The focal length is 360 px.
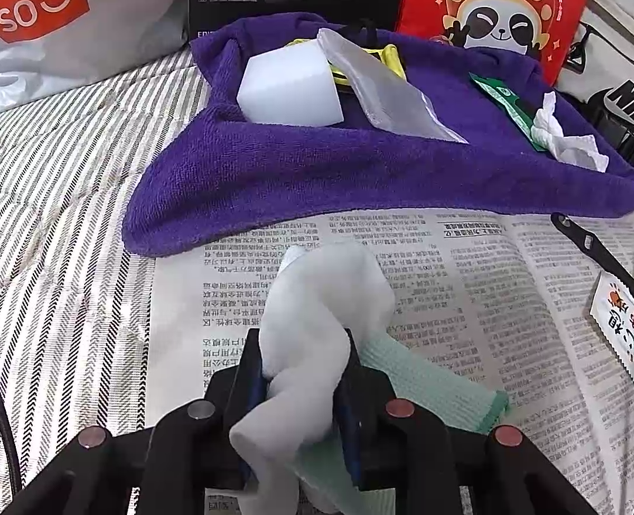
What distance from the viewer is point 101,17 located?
0.200 m

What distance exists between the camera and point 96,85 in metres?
0.247

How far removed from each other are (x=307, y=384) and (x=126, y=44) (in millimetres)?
313

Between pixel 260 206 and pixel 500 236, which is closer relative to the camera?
pixel 260 206

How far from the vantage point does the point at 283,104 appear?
6.63 inches

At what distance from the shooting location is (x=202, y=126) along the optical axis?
0.143 m

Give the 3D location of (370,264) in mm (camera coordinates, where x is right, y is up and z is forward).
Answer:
(20, -3, 135)

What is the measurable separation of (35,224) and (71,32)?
0.170 m

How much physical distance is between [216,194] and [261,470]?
0.376ft

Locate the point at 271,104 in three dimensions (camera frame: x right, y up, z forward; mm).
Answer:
(-22, 77, 168)

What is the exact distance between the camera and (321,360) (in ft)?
0.314

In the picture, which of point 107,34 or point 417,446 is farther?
point 107,34

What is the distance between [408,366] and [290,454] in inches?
2.25

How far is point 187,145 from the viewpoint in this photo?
0.468 feet

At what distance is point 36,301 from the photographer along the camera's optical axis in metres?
0.121

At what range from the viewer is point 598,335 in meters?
0.148

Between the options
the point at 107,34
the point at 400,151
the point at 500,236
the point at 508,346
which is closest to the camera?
the point at 508,346

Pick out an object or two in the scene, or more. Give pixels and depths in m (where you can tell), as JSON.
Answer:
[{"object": "newspaper", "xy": [478, 312], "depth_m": 0.149}, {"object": "clear plastic bag", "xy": [391, 95]}, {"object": "white sock", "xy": [321, 301], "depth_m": 0.114}, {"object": "crumpled tissue", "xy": [568, 136]}, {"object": "white sponge block", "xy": [288, 88], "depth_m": 0.168}, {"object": "purple towel", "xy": [362, 171], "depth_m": 0.165}]
